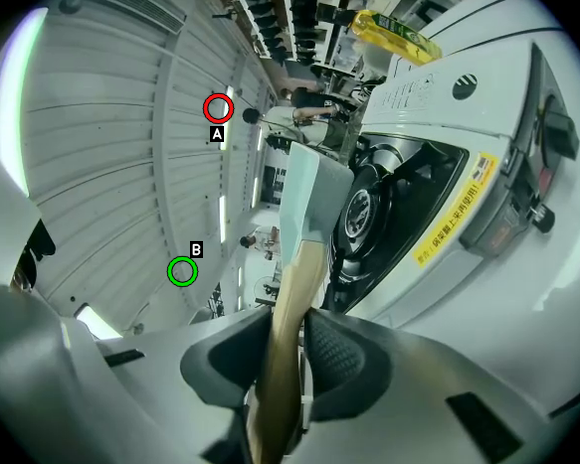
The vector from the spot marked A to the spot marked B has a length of 3.60 metres.
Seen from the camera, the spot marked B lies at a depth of 2.59 metres.
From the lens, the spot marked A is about 2.57 metres away.
